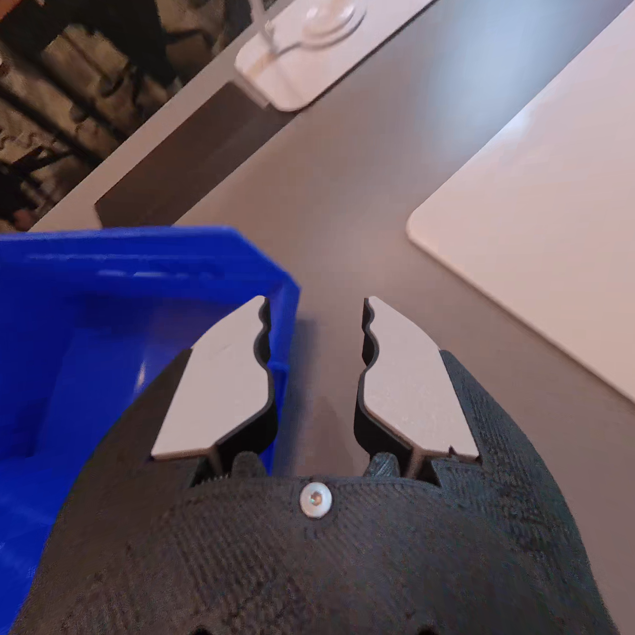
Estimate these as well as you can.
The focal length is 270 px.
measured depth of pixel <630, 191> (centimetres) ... 17.9
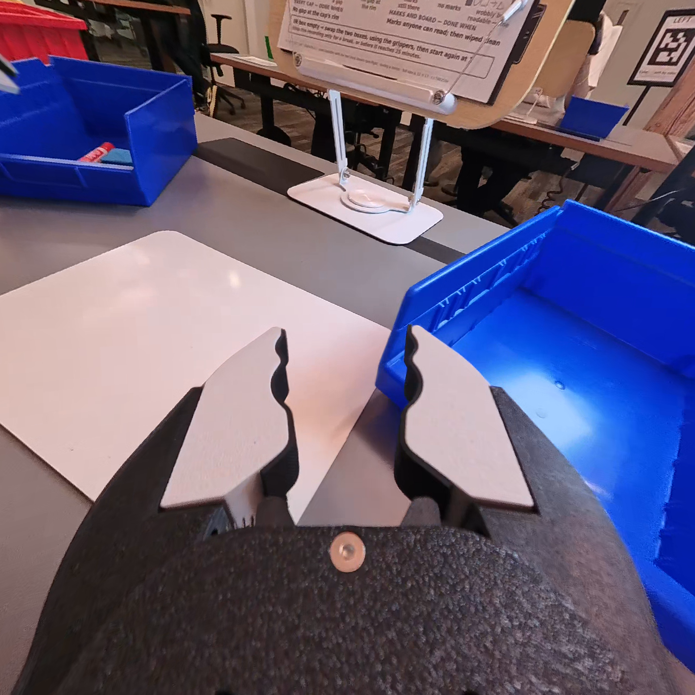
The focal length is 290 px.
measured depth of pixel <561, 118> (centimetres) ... 132.4
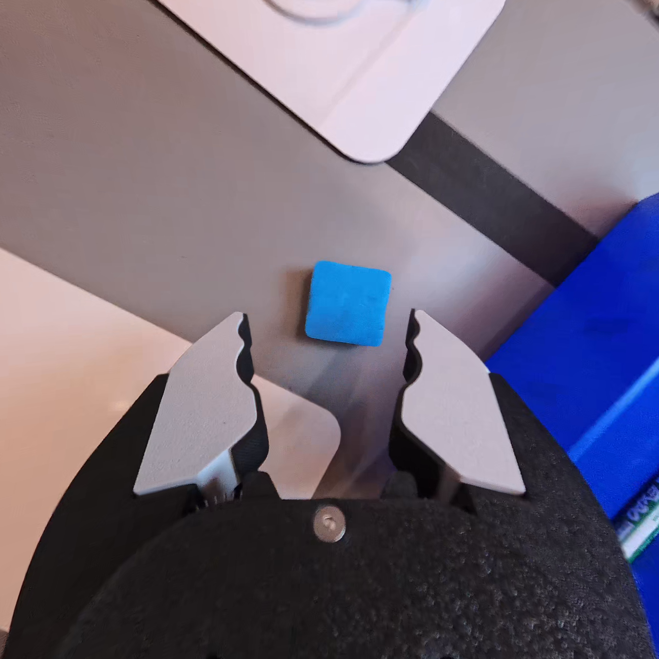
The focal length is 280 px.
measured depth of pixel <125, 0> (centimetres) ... 16.8
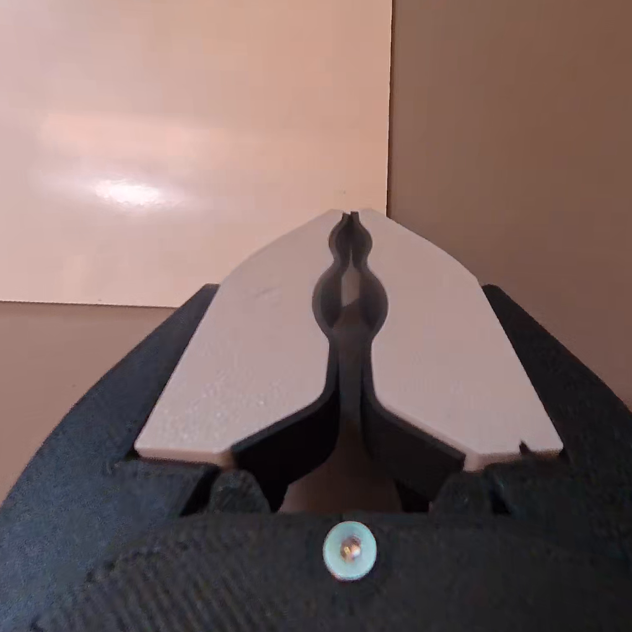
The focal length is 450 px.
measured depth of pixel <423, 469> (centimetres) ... 7.3
